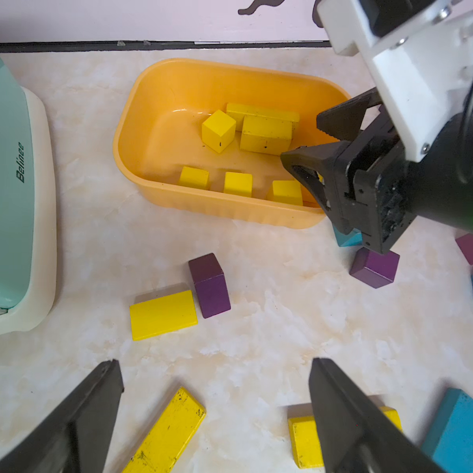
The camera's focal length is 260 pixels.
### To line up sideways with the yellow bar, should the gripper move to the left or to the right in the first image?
Left

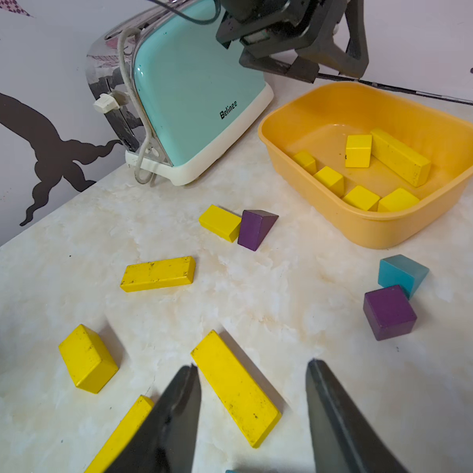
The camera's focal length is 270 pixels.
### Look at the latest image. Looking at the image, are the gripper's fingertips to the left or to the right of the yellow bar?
Right

